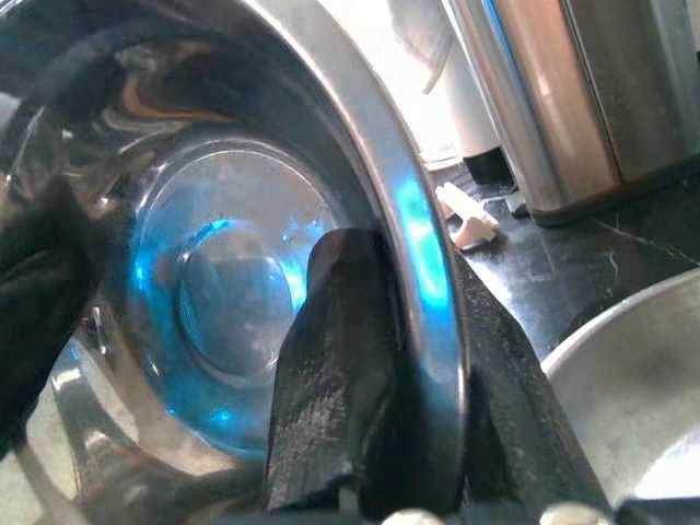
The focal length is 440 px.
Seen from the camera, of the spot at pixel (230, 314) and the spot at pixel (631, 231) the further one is the spot at pixel (631, 231).
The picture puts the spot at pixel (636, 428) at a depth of 0.13 m.
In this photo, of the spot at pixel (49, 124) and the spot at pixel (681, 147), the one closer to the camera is the spot at pixel (49, 124).
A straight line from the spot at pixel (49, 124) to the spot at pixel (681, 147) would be 0.28 m long.
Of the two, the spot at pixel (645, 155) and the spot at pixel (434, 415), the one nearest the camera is the spot at pixel (434, 415).
